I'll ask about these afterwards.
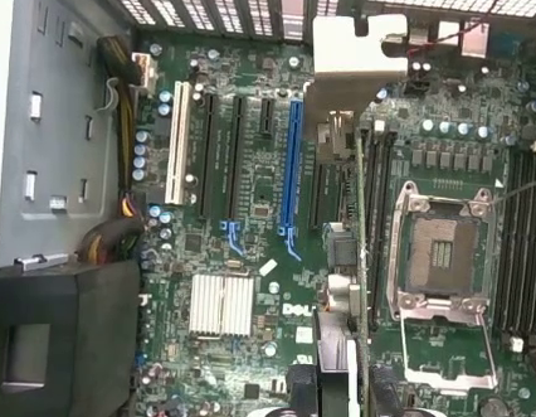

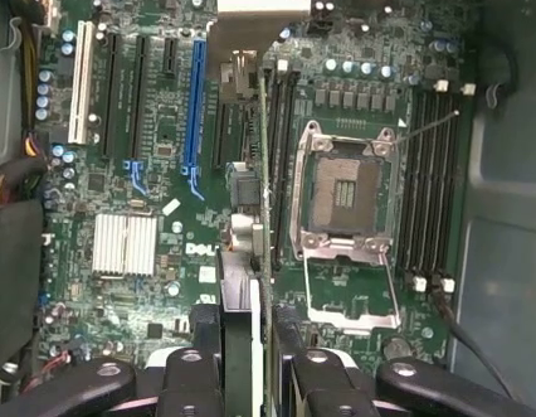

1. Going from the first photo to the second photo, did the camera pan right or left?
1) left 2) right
2
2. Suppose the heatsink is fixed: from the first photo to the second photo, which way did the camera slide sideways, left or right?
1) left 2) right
2
